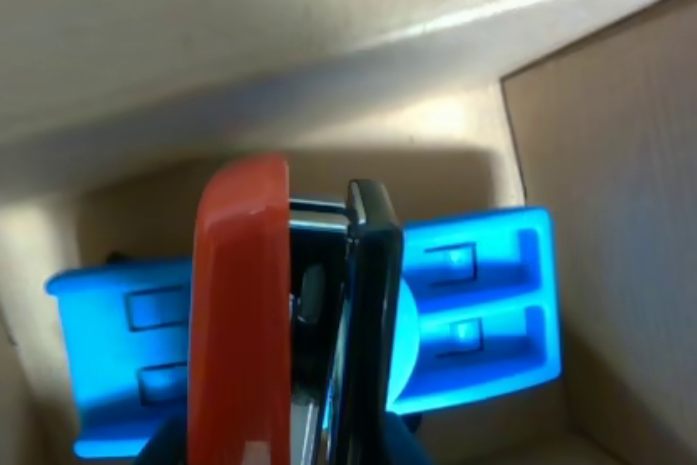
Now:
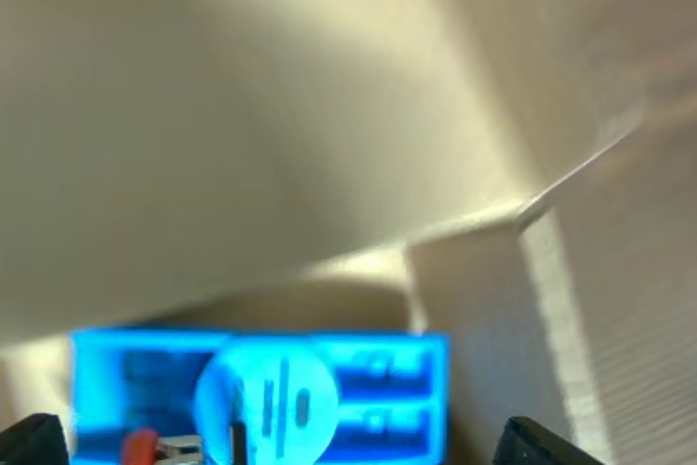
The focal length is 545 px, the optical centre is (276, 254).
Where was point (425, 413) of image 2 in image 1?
[533, 310]
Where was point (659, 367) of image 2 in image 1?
out of view
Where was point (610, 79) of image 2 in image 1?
out of view
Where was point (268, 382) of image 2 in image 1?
hidden
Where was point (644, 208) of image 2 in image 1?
out of view
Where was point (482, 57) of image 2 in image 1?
out of view
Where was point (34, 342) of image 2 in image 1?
[25, 230]
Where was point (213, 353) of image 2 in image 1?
hidden
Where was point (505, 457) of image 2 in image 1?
on the gripper
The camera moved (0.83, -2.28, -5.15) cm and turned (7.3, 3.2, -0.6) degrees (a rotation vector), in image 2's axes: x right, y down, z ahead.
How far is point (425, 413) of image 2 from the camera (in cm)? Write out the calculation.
In image 1: (533, 310)
Lens distortion: small
Without the rotation = (533, 310) rotated by (-7.3, -3.2, 0.6) degrees = (501, 382)
Shift in x = 501 - 425 = 76 px
Pixels from centre = 501 - 276 = 225 px
Depth = (focal length * move right - pixels from centre * move ahead) / shift = (545 * 0.83 - 225 * (-5.15)) / 76 = (452.35 - (-1158.75)) / 76 = 1611.1 / 76 = 21.2 cm
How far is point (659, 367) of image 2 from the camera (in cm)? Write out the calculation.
In image 1: out of view, so can't triangulate
Estimated depth: about 26.1 cm
